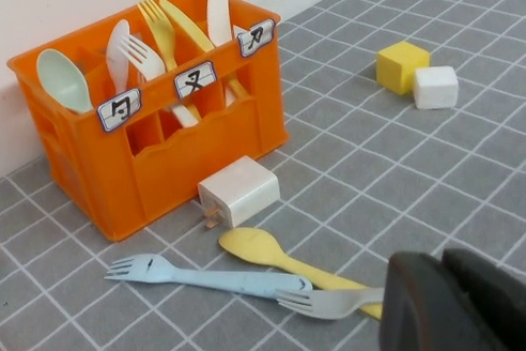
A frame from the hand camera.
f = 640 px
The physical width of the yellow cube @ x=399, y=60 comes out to 4.3 centimeters.
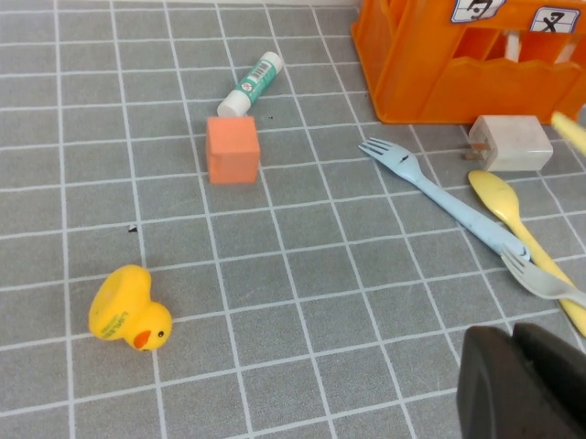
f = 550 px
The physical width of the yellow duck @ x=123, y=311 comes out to 4.7 centimeters.
